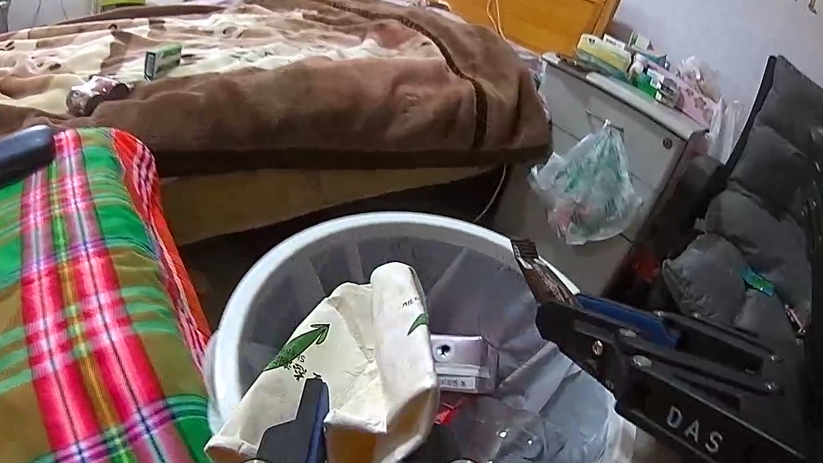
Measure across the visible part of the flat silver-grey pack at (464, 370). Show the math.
True size ≈ 3.6 cm
Endpoints: (464, 336), (464, 393)
Size in pixels = 393 - 336 = 57 px
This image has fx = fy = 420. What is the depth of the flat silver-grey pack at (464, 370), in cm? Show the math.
Depth = focal length * true size / size in pixels = 420 * 3.6 / 57 = 26.5 cm
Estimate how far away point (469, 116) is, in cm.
80.0
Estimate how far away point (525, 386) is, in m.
0.291
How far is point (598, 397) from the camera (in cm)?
22.3
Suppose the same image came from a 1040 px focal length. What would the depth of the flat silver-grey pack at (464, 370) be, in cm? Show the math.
Depth = focal length * true size / size in pixels = 1040 * 3.6 / 57 = 65.7 cm
